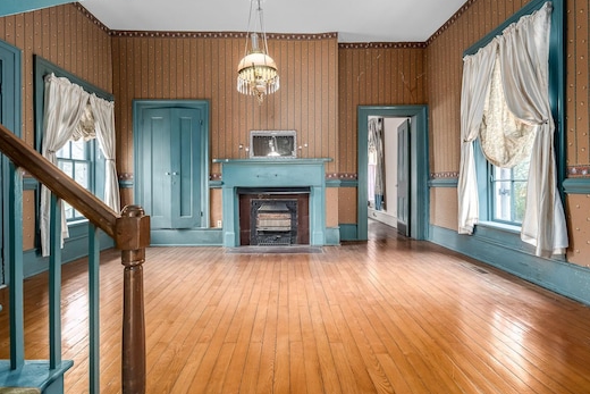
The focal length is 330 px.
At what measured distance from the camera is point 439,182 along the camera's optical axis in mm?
5257

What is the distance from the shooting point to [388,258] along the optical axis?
14.5ft

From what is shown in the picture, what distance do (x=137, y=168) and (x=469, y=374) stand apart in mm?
5072

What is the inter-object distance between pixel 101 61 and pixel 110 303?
12.9ft

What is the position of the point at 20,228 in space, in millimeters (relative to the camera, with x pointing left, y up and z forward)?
(930, -107, 1138)

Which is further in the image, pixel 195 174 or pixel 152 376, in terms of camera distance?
pixel 195 174

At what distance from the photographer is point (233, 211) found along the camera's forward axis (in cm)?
513

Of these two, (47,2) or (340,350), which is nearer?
(340,350)

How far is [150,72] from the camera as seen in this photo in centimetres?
532

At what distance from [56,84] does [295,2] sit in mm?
3123

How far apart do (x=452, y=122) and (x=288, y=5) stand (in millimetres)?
2856

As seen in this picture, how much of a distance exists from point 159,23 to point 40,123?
2358mm

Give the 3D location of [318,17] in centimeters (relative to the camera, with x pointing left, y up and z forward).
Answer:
(-34, 263, 483)

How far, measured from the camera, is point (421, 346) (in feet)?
6.64

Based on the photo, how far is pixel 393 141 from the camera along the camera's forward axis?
795 centimetres

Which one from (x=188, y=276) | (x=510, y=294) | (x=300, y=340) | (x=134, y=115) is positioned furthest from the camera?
(x=134, y=115)

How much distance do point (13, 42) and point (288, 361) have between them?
404 cm

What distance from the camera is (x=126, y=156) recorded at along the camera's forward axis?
17.5 feet

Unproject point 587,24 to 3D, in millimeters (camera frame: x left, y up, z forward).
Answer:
(-2372, 1402, 2679)

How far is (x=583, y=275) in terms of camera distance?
2753mm

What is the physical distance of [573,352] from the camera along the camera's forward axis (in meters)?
1.95

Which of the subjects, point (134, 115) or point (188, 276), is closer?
point (188, 276)

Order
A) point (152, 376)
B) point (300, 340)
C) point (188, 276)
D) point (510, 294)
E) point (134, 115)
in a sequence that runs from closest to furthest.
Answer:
point (152, 376) < point (300, 340) < point (510, 294) < point (188, 276) < point (134, 115)
